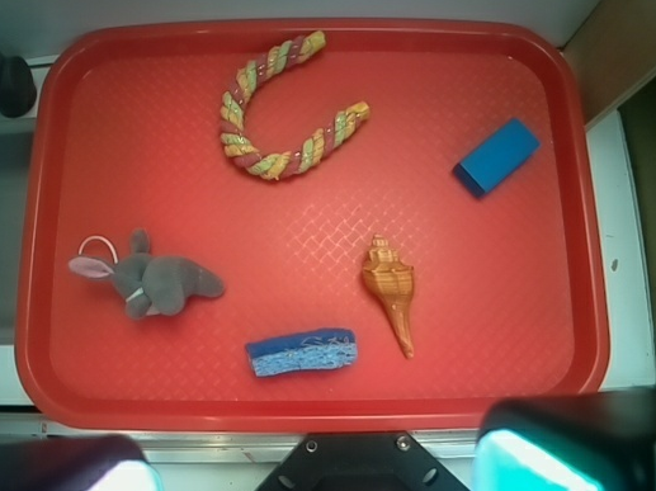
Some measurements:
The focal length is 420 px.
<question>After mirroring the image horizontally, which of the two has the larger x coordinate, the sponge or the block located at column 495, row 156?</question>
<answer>The sponge.</answer>
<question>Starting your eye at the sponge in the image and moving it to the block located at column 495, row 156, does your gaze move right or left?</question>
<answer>Right.</answer>
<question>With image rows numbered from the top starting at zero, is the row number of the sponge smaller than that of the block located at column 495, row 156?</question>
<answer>No.</answer>
